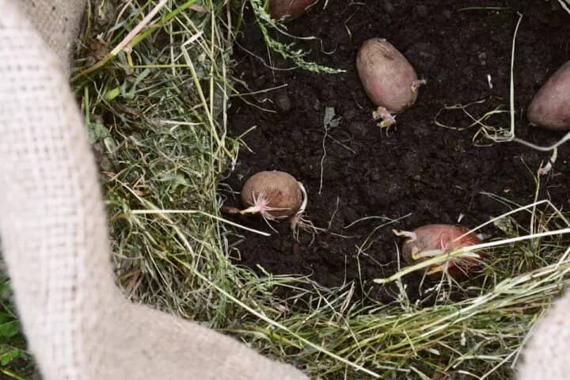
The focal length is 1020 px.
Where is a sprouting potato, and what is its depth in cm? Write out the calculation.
Location: (276, 200)
Edge pixels: (243, 186), (322, 229)
Apparent span = sqrt((322 - 243)**2 + (229 - 186)**2) = 90 px
Physical span ~ 7.4 cm
Depth = focal length * physical span / apparent span = 1020 * 7.4 / 90 = 83.9 cm
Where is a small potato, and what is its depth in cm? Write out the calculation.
Location: (441, 246)
Edge pixels: (404, 241), (480, 260)
Apparent span = sqrt((480 - 404)**2 + (260 - 241)**2) = 78 px
Physical span ~ 6.3 cm
Depth = focal length * physical span / apparent span = 1020 * 6.3 / 78 = 82.4 cm
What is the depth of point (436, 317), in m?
0.806
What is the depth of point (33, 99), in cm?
64.0
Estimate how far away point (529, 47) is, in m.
0.877
